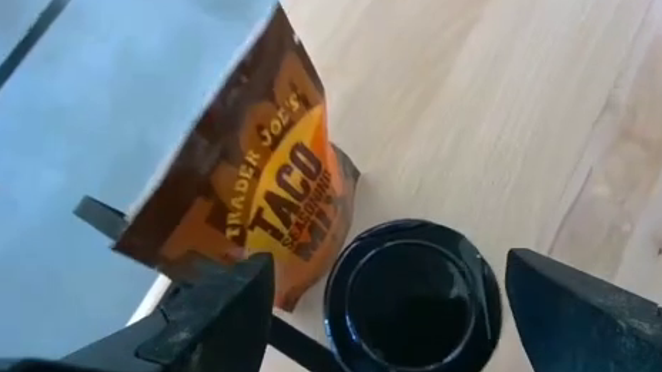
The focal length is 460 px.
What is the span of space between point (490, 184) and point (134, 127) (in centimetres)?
141.0

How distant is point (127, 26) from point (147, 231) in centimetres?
170.0

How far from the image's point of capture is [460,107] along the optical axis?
0.24 metres

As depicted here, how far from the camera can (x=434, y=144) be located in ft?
0.76

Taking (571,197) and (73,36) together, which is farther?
(73,36)

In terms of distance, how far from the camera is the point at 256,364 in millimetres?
94

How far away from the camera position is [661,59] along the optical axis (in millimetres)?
376

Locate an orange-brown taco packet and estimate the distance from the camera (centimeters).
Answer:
(240, 178), 13.7 centimeters

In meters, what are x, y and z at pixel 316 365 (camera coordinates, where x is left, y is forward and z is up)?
(0.006, 0.185, -0.072)

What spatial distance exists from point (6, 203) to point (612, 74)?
5.504 feet

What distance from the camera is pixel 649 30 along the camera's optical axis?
1.264ft

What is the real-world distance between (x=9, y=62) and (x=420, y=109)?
187.4 cm

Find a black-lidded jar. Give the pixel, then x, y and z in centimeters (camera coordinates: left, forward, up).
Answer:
(411, 321), at (-1.9, 10.9, -3.2)

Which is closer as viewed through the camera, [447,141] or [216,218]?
[216,218]

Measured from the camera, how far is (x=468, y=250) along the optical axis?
11.2cm

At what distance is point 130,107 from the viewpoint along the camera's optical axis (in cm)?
147.1

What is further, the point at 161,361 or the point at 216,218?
the point at 216,218

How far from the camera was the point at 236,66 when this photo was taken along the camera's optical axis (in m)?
0.12

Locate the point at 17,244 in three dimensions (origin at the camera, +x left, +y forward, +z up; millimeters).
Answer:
(934, 1391, -175)
